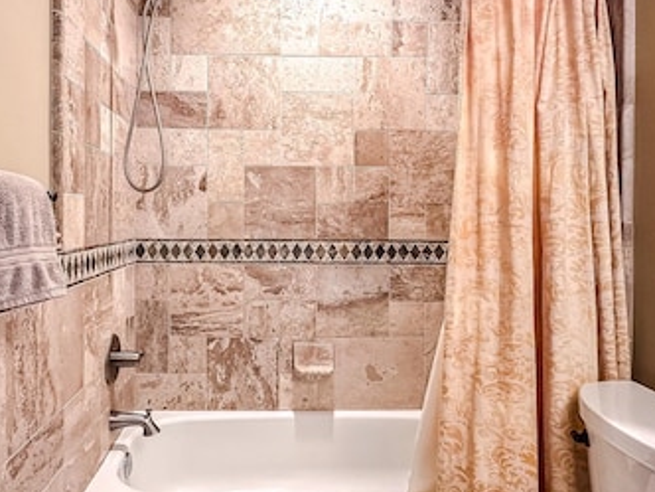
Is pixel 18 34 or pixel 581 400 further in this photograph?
pixel 581 400

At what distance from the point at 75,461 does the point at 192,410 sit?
81 centimetres

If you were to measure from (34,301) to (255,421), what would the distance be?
1542 millimetres

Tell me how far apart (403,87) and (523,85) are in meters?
0.89

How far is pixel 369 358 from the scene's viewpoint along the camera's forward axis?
2548mm

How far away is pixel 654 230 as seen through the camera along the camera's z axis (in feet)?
5.36

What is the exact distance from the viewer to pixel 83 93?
172 centimetres

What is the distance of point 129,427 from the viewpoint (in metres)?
2.23

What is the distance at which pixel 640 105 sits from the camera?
5.48 ft

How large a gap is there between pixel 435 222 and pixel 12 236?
72.2 inches

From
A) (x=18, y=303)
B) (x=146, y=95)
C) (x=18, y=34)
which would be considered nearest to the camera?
(x=18, y=303)

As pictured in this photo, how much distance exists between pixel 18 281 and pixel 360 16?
189 cm

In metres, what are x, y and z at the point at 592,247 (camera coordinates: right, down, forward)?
(0.70, 0.00, 1.67)

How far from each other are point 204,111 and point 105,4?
58 cm

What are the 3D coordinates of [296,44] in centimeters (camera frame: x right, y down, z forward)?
(-13, -84, 243)

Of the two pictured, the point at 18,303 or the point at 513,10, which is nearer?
the point at 18,303

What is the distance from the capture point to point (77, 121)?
65.8 inches

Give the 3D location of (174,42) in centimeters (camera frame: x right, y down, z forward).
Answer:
(-64, -84, 239)

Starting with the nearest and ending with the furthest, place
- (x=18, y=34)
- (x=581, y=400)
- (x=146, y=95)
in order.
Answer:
(x=18, y=34) < (x=581, y=400) < (x=146, y=95)

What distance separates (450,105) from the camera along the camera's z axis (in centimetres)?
252

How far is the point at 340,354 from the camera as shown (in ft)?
8.31

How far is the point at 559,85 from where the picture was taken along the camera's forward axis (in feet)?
5.46

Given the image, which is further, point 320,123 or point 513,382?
point 320,123
